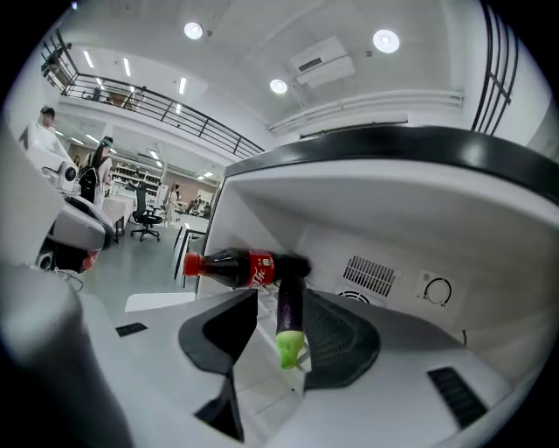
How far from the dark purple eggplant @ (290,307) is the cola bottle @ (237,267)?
0.09 m

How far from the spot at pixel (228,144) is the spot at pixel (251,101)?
1.75 m

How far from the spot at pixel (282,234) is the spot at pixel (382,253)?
0.19 m

